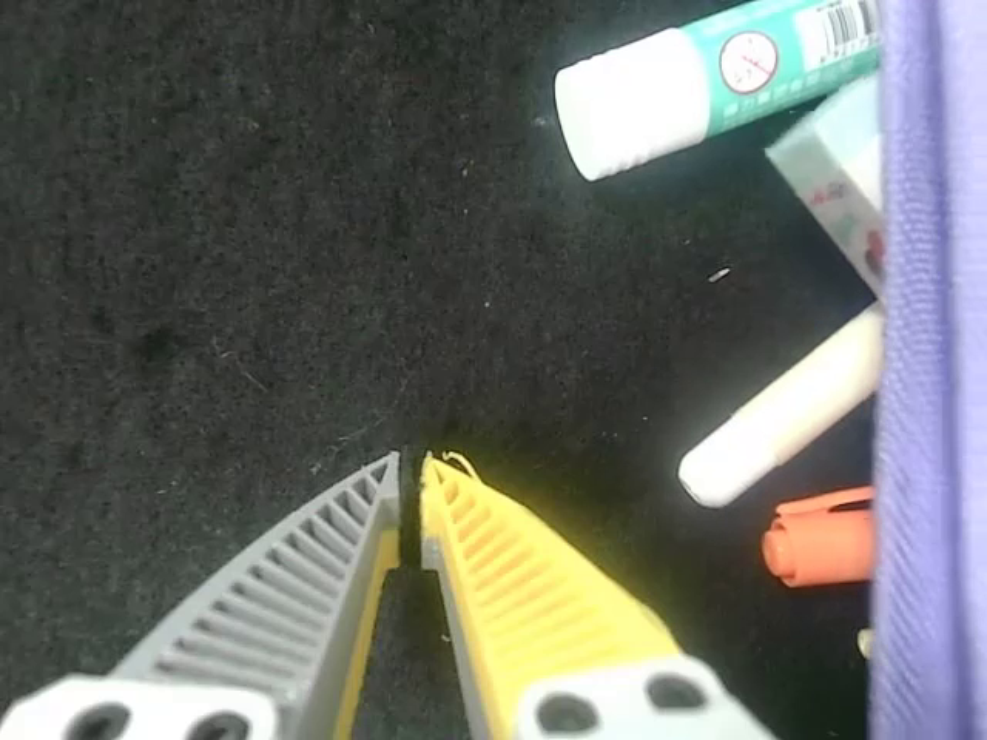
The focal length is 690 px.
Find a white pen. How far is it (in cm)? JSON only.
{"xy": [787, 409], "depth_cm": 13.9}
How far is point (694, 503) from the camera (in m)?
0.147
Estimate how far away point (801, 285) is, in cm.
15.1
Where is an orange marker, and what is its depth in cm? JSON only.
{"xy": [819, 538], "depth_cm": 13.7}
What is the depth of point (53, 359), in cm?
15.9
